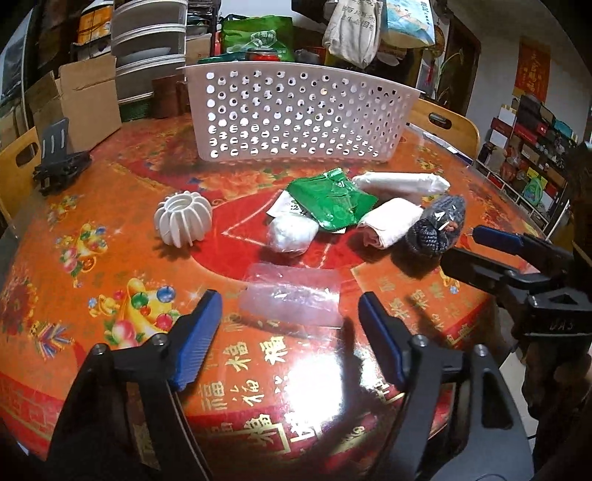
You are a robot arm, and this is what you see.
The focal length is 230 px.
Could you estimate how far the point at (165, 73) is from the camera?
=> Approximately 17.6 in.
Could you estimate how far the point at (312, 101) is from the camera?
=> Approximately 8.4 in.
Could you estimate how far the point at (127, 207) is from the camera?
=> Approximately 7.7 in.
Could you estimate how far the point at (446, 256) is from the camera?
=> Approximately 4.8 in.
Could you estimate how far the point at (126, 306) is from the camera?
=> Approximately 4.7 in.
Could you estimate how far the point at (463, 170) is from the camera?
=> Approximately 14.8 in.
